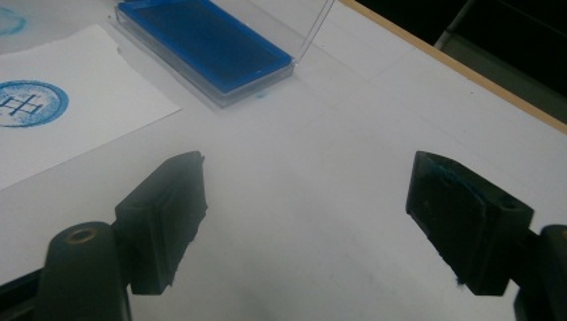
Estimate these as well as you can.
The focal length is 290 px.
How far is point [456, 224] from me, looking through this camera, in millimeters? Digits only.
76
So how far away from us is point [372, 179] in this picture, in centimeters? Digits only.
21.2
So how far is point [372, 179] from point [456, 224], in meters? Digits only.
0.137
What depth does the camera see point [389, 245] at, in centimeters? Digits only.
17.9
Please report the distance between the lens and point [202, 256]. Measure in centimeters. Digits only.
14.6
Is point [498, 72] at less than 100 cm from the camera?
No
